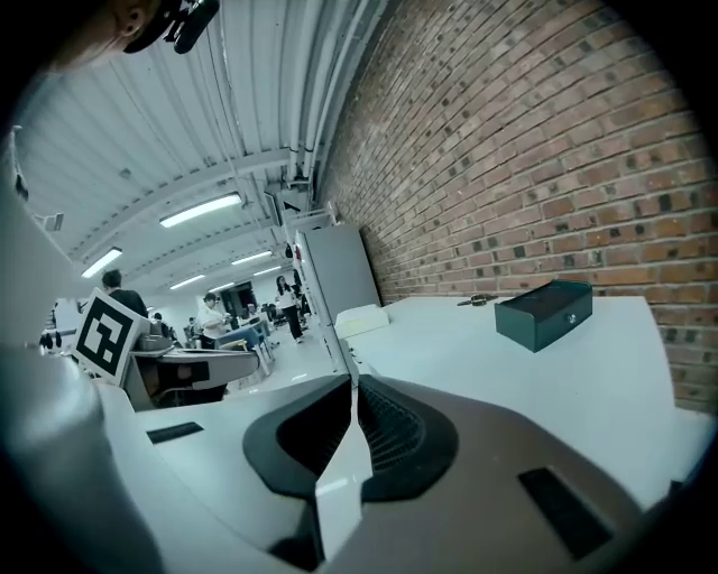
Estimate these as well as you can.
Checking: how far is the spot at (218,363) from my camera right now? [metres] 0.14
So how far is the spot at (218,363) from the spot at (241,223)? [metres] 4.20
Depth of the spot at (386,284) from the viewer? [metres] 1.52
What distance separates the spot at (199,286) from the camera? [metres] 3.49
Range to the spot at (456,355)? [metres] 0.36
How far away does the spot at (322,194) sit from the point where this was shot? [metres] 2.44
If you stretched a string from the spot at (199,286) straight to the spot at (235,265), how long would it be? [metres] 1.20
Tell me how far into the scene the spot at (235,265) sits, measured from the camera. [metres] 3.67
